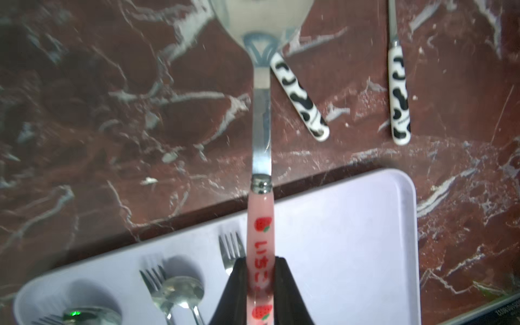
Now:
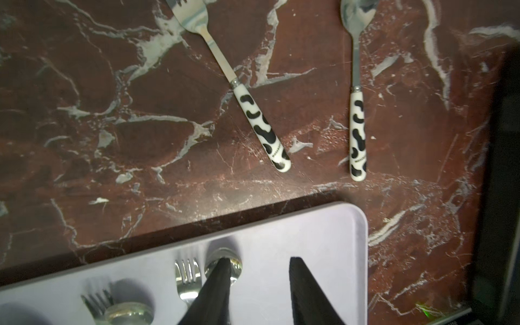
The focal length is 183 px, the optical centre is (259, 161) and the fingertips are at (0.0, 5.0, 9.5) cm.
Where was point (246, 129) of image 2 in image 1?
[281, 99]
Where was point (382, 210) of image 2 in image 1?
[429, 177]
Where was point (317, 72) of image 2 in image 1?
[350, 31]
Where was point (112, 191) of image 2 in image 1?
[159, 170]
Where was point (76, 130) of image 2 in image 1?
[125, 114]
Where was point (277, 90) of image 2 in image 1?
[310, 55]
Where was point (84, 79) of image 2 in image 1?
[129, 64]
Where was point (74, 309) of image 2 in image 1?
[133, 284]
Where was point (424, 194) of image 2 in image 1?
[477, 156]
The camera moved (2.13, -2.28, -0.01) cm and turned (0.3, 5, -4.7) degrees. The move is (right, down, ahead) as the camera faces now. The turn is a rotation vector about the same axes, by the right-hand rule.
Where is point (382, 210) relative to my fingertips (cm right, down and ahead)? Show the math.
In image 1: (429, 177)
Lens distortion: small, but non-square pixels can throw off triangulation
Depth by eye ≈ 21.8 cm
Right of the camera ≈ 14.7 cm
Down from the camera ≈ 5.5 cm
Offset = (right, down, depth) - fingertips = (14.7, 5.5, 21.8) - (0.0, 5.0, 9.5) = (14.7, 0.5, 12.3) cm
Between the fingers? no
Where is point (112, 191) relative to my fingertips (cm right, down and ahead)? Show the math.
In image 1: (159, 170)
Lens distortion: small
Without the rotation = (159, 170) rotated by (-0.3, -5, 4.7) degrees = (137, 162)
Parallax in y = 162 - 191 = -29 px
Pixels from centre = 162 - 161 = 1 px
Depth = (focal length * move down - pixels from centre * move ahead) / parallax = (183 * (-2.28) - 1 * (-0.01)) / (-29) = (-417.24 - (-0.01)) / (-29) = -417.23 / (-29) = 14.4 cm
Right of the camera ≈ -11.7 cm
Down from the camera ≈ 2.2 cm
Offset = (right, down, depth) - fingertips = (-11.7, 2.2, 14.4) - (0.0, 5.0, 9.5) = (-11.7, -2.8, 4.9) cm
Between the fingers? no
